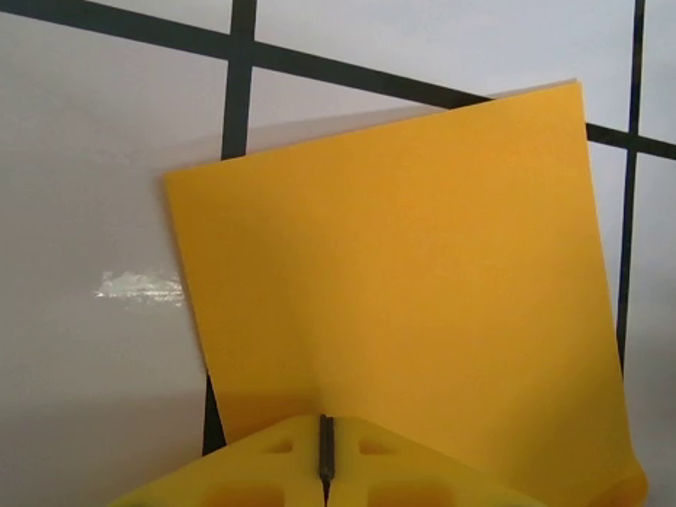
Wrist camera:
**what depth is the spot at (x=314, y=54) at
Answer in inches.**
around 3.7 inches

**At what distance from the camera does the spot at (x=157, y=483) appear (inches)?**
around 2.8 inches

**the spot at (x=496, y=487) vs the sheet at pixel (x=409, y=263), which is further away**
the sheet at pixel (x=409, y=263)

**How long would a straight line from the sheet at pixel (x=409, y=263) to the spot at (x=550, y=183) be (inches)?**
around 1.6 inches

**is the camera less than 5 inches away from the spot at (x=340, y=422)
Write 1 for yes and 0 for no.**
1

